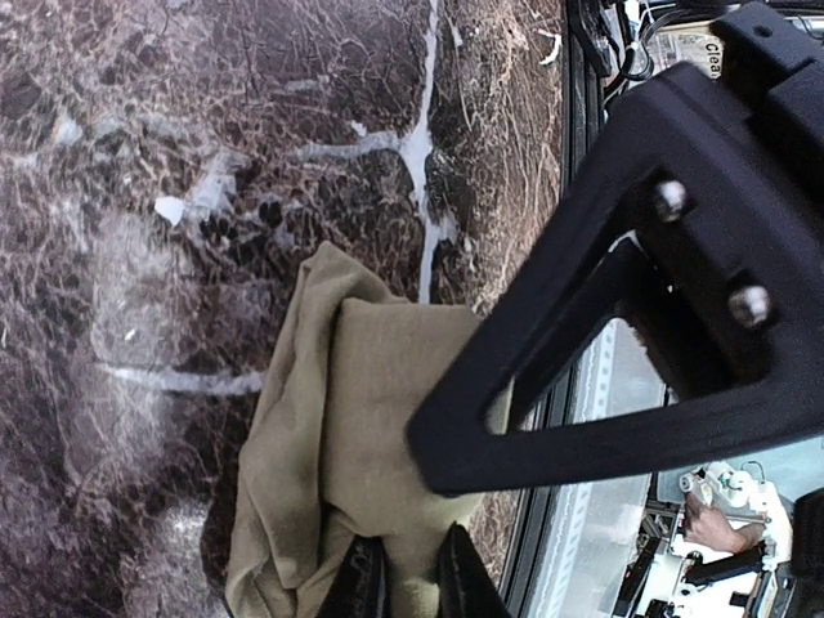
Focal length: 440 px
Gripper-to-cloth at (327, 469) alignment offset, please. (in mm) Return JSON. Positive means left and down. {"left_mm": 18, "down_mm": -21}
